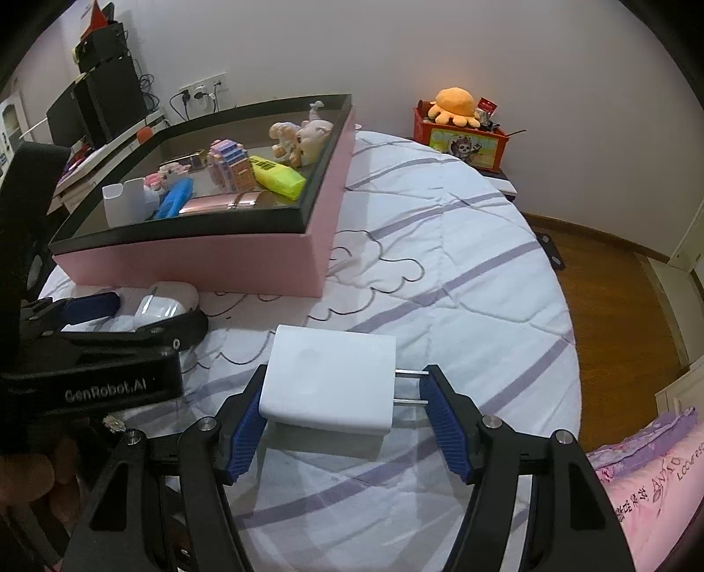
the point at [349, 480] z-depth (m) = 0.096
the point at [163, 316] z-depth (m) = 0.132
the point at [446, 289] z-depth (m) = 0.148
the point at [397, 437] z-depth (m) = 0.106
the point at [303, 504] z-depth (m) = 0.090
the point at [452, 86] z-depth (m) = 0.753
